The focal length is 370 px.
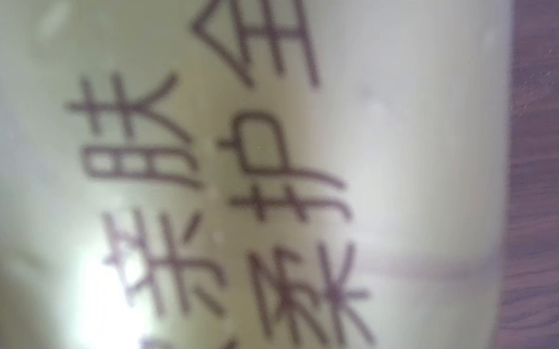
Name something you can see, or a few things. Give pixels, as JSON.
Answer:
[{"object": "shiny gold tissue pack", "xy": [227, 188]}]

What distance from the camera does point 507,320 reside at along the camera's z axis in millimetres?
280

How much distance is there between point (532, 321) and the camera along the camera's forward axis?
0.915 feet

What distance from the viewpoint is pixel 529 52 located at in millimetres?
330

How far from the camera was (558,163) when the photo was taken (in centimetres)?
30.6
